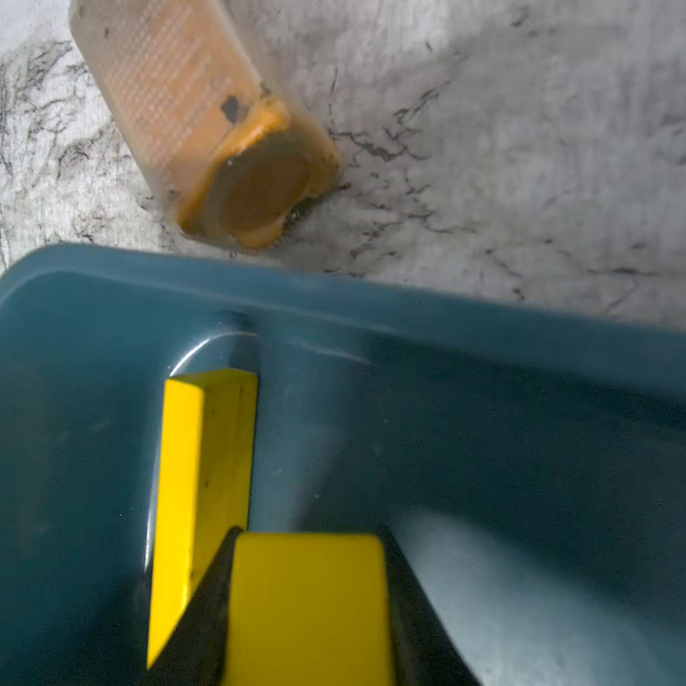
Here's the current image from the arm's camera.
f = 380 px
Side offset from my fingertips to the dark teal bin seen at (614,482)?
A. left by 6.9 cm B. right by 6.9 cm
B. right by 6.9 cm
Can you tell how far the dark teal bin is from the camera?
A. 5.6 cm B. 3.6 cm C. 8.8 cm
C. 8.8 cm
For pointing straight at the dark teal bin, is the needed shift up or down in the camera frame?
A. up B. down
A. up
